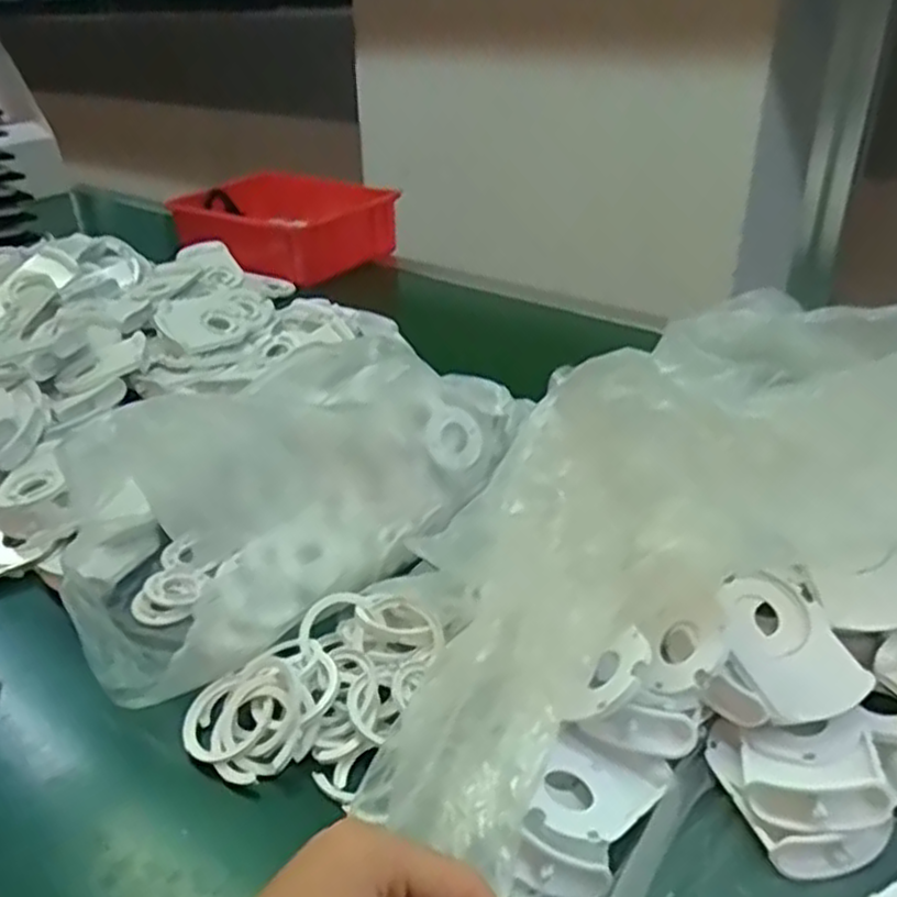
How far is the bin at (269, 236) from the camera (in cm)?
122.1
